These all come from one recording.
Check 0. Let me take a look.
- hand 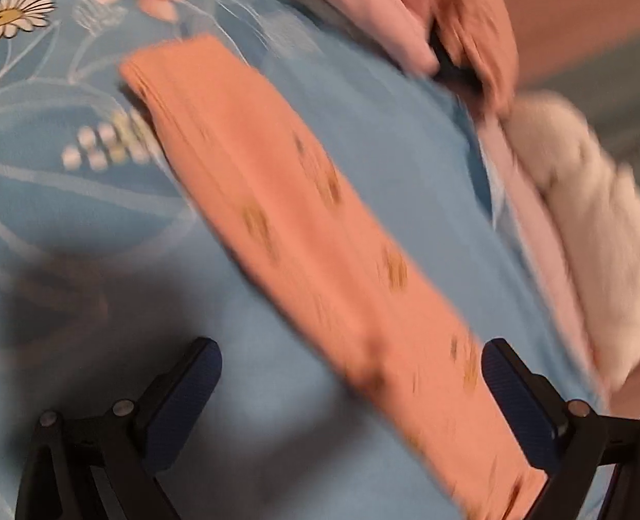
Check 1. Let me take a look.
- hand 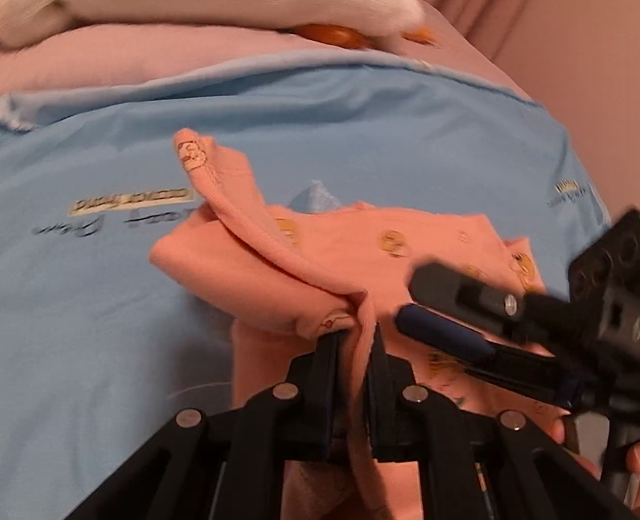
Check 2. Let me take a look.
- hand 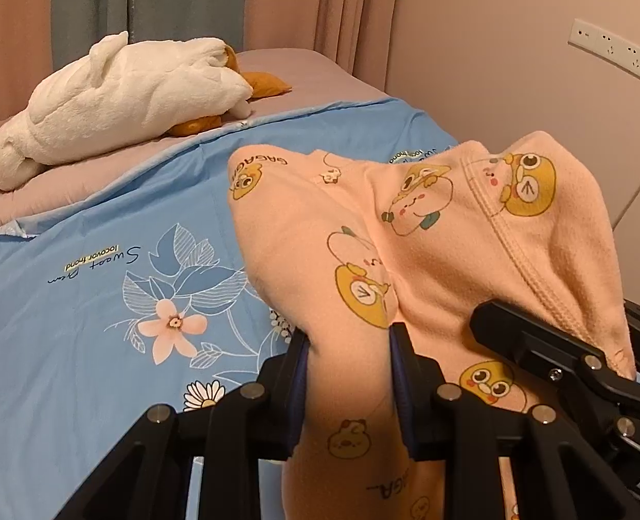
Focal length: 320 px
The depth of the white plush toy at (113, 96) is 39.6 cm.
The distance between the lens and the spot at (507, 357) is 9.2 cm.
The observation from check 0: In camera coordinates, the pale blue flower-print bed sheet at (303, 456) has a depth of 11.3 cm.
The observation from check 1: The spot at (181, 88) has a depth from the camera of 22.8 cm.
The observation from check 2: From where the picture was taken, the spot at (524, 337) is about 8.5 cm away.
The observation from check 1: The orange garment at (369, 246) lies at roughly 23.7 cm from the camera.
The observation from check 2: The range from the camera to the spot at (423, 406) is 7.1 cm.
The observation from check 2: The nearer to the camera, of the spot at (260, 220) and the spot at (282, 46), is the spot at (260, 220).
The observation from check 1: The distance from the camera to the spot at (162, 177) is 22.4 cm.
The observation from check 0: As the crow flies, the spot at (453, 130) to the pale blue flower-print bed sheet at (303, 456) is 37.3 cm.
